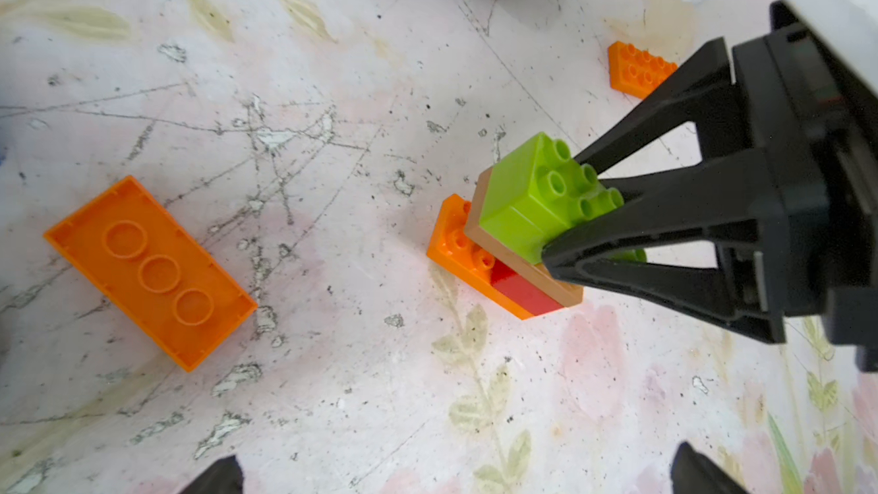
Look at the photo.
**Question:** If the image were mirrored left-to-right, which side would the upturned orange brick at pixel x=147, y=272 be on relative to the red brick at pixel x=522, y=291, left or right?
Options: right | left
**Answer:** right

**Question:** Seen from the camera, in which direction would pushing the upturned orange brick at pixel x=147, y=272 sideways first bring it nearer to the lime green brick at pixel x=525, y=207: left or right?
Options: left | right
**Answer:** right

